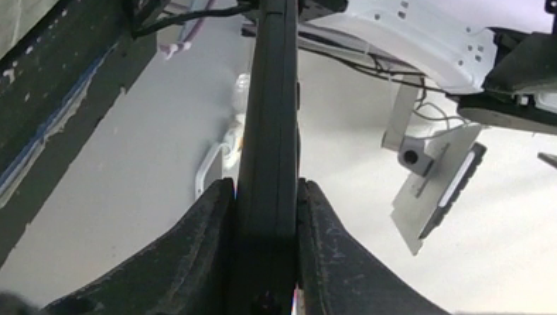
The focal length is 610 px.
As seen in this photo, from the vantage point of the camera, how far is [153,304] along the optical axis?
0.076 m

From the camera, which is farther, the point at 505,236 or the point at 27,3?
the point at 505,236

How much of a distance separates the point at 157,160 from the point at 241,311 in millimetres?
555

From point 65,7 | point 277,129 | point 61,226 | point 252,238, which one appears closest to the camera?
point 252,238

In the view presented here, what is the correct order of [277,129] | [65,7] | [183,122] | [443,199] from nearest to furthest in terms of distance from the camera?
1. [277,129]
2. [65,7]
3. [183,122]
4. [443,199]

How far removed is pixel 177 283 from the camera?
0.277ft

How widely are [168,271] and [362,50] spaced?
0.817 metres

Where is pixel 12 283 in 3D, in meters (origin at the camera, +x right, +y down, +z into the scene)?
(-0.177, 0.083, 0.414)

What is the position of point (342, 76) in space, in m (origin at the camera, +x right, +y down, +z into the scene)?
(0.118, -0.148, 1.110)

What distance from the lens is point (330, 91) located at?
3.805 ft

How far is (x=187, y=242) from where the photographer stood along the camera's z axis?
0.100m

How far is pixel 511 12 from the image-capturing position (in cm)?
78.6

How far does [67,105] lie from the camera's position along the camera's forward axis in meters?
0.418

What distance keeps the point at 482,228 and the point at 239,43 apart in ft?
2.709

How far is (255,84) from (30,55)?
0.258 metres

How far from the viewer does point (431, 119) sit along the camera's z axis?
0.977m

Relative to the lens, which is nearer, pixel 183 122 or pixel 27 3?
pixel 27 3

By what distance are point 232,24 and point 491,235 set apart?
91.1 centimetres

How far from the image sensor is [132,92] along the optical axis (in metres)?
0.534

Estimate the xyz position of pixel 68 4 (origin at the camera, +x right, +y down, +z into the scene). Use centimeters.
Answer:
(-13.6, -9.9, 39.3)

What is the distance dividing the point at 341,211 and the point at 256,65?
53.40 inches

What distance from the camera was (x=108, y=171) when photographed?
0.526 meters

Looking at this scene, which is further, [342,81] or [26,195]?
[342,81]
